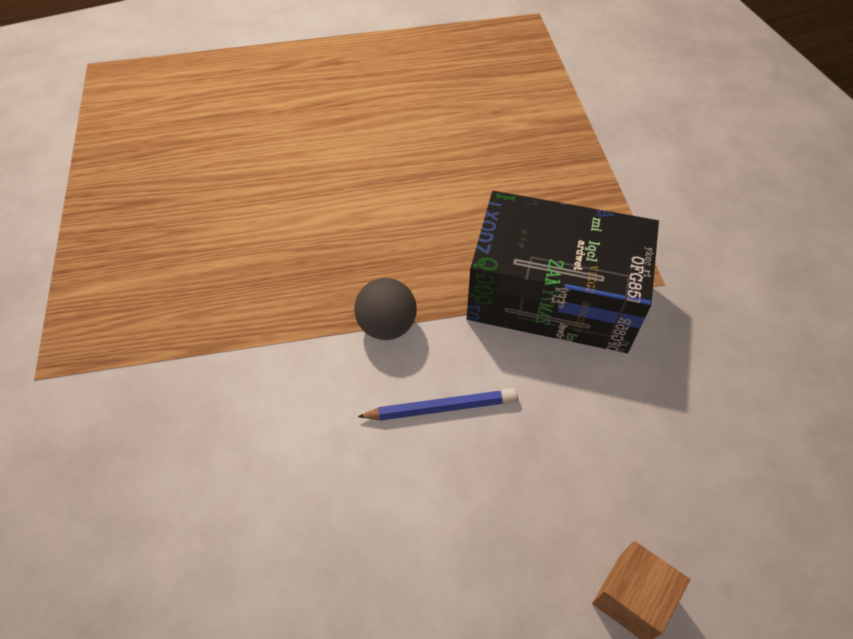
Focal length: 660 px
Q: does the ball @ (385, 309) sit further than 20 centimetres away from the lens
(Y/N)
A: Y.
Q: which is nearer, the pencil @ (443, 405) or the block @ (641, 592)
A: For the pencil @ (443, 405) versus the block @ (641, 592), closer to the camera is the block.
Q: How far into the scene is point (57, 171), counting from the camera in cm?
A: The distance between the lens and point (57, 171) is 56.3 centimetres.
